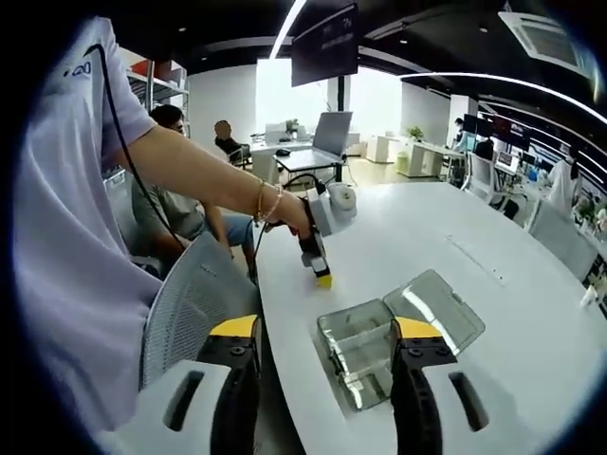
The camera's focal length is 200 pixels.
Prompt: The white worktop at pixel column 474, row 246 vs the spot at pixel column 308, row 152: is the first one farther from the camera?
Response: no

Prompt: Nearer to camera: the spot at pixel column 452, row 97, or the spot at pixel column 304, row 146? Reply in plain English.
Response: Looks like the spot at pixel column 304, row 146.

Prompt: what is distance of the spot at pixel column 270, row 367 to the camera
Answer in inches. Reply in plain English.
Response: That's 10.5in.

